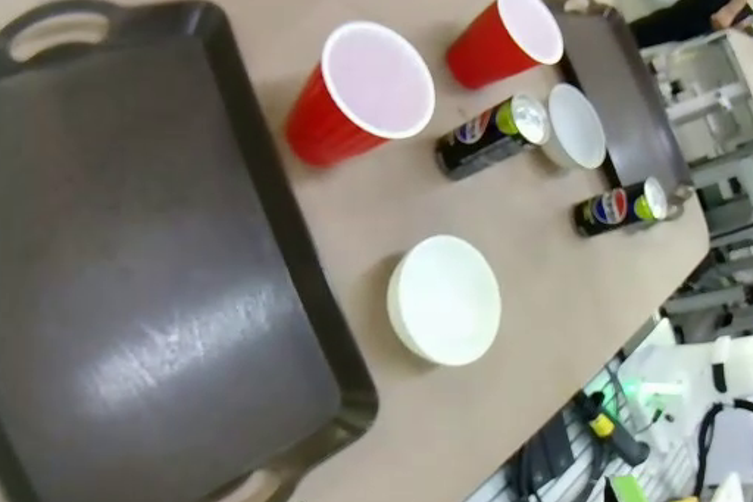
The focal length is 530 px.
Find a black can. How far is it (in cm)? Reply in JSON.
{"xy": [516, 125], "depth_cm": 45.1}
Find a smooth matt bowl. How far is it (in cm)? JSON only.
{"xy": [444, 302], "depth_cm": 45.6}
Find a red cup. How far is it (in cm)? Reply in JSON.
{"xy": [514, 37], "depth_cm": 48.9}
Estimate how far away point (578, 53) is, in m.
0.765
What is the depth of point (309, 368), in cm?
41.2
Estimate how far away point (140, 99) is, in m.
0.350
